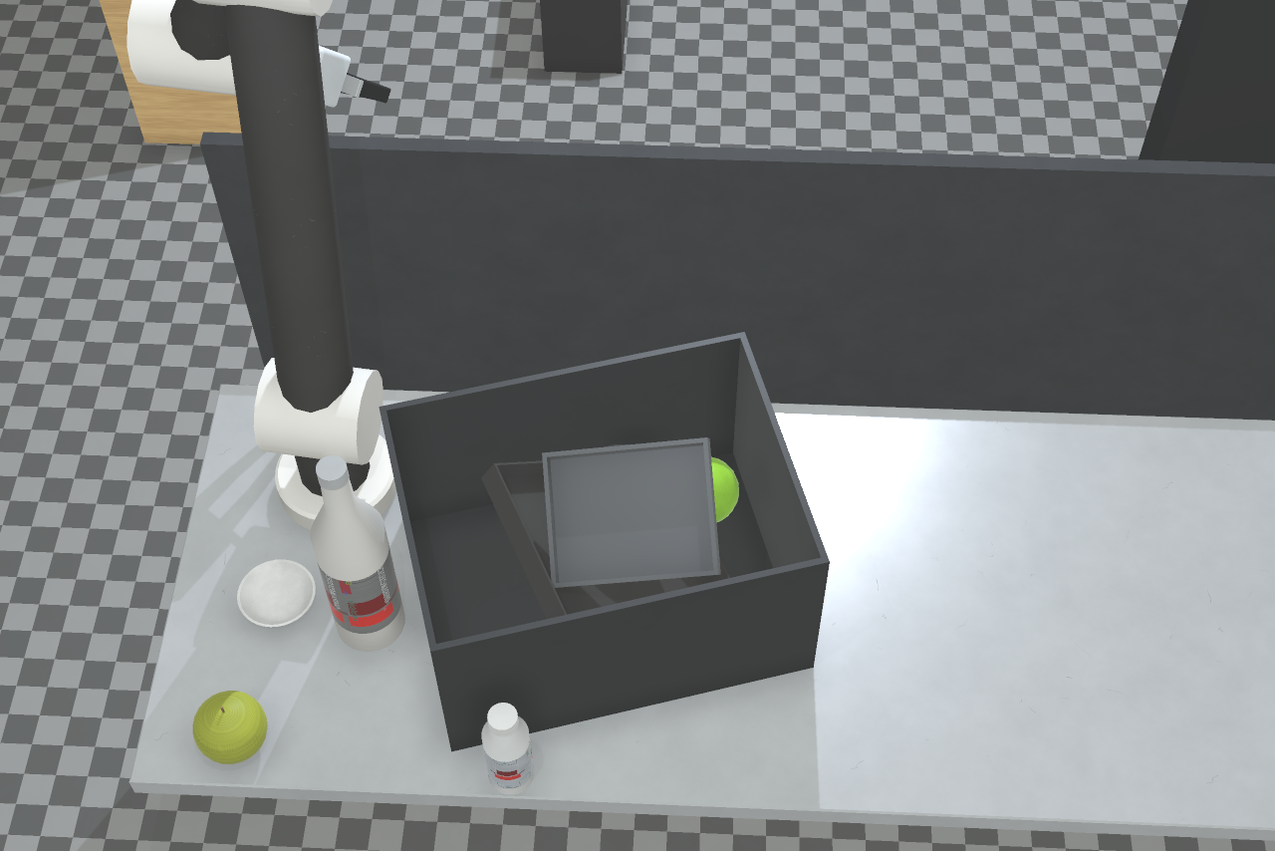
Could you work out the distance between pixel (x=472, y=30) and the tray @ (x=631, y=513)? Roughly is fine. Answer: It comes to 2.0 m.
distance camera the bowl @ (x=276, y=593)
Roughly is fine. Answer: 2.0 m.
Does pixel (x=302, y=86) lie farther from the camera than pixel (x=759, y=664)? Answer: no
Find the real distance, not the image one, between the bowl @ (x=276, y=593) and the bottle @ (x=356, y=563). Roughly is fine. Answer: About 0.2 m apart.
